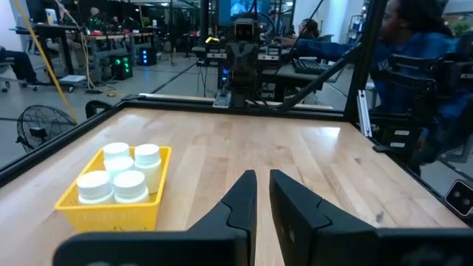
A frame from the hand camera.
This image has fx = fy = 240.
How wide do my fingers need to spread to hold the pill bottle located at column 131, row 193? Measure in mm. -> 37 mm
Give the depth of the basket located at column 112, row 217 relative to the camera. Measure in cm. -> 28.4 cm
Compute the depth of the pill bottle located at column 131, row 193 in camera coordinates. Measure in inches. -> 11.4 in
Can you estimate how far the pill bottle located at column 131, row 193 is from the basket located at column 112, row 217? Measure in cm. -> 3.6 cm
